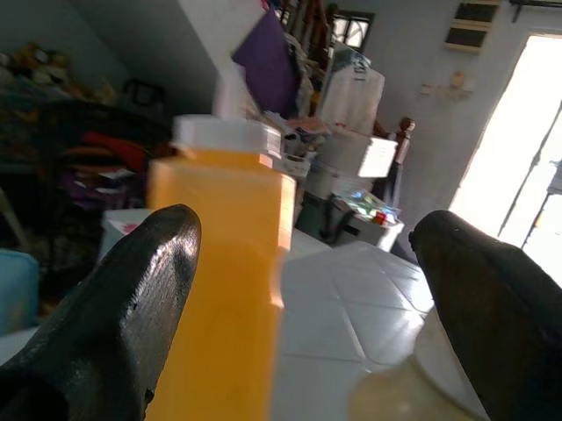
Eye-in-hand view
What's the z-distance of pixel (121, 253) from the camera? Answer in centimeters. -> around 7.1cm
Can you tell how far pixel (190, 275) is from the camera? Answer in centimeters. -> around 8.8cm
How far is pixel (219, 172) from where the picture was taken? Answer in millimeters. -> around 126mm
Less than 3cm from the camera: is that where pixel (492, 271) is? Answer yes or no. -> no
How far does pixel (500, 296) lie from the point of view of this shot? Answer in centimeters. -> around 6.8cm
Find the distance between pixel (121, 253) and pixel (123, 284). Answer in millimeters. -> around 10mm
